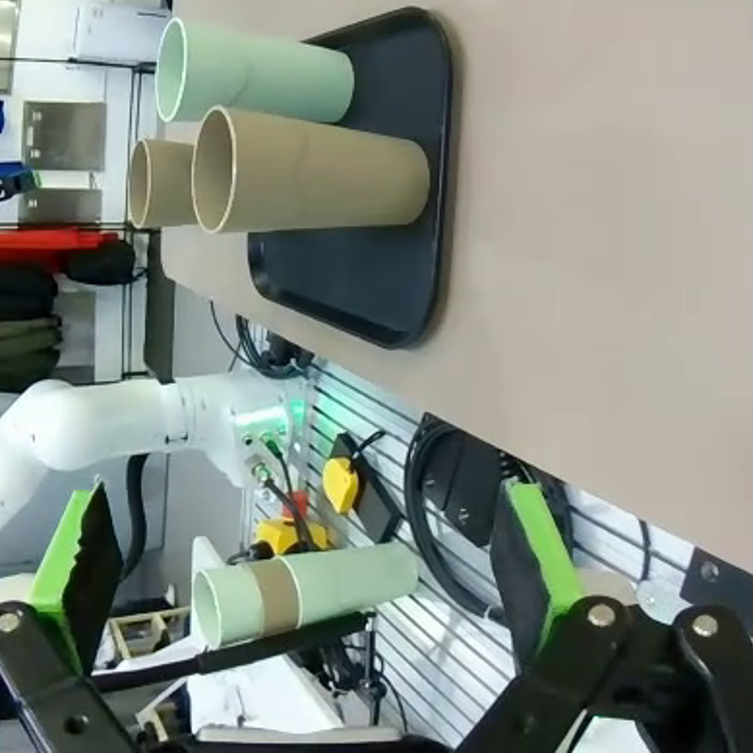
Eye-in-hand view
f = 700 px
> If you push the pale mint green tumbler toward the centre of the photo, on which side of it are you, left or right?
left
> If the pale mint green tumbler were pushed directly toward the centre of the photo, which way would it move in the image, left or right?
right
